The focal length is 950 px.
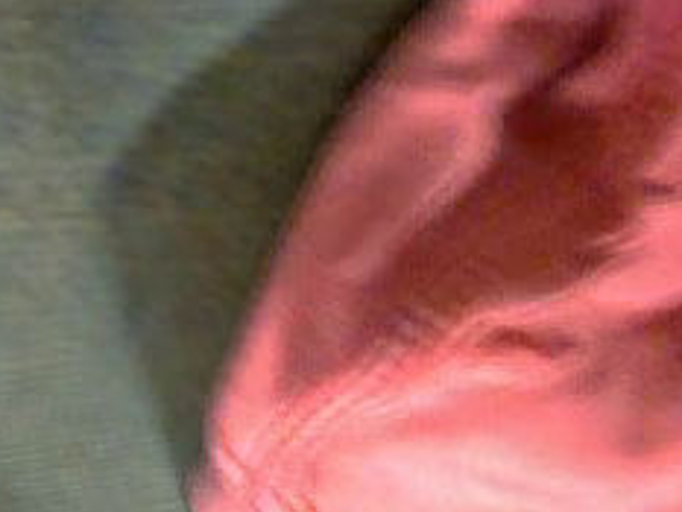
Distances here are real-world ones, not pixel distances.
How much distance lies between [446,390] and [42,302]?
0.199 ft

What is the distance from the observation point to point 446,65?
130 mm

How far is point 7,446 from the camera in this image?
0.142 metres

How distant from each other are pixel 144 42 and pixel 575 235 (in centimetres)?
6.4

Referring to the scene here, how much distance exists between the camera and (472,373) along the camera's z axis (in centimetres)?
14.2

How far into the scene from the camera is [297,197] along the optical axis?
0.452 feet

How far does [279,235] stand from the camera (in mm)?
140

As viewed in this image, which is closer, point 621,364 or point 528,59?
point 528,59

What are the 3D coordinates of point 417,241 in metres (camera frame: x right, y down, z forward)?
(0.010, -0.002, 0.136)

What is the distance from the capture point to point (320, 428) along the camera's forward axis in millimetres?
140

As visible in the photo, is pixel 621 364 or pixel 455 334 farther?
pixel 621 364

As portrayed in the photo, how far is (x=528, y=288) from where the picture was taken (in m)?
0.136

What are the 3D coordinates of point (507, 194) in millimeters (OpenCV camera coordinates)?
(23, -8, 137)

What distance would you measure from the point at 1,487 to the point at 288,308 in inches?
2.17

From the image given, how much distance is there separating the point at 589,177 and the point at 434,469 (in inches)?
2.07

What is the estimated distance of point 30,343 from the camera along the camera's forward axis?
135 mm

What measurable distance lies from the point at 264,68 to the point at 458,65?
26 mm

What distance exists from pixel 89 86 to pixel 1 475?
0.064 meters

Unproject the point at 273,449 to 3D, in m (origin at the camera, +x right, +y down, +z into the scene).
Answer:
(-0.010, 0.029, 0.142)

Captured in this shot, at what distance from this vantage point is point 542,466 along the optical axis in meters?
0.159
